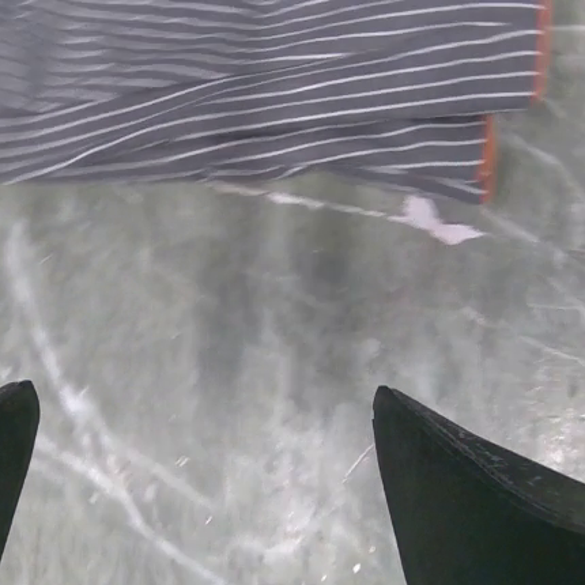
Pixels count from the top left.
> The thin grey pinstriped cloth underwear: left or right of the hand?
Right
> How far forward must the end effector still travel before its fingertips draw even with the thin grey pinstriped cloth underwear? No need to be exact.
5 in
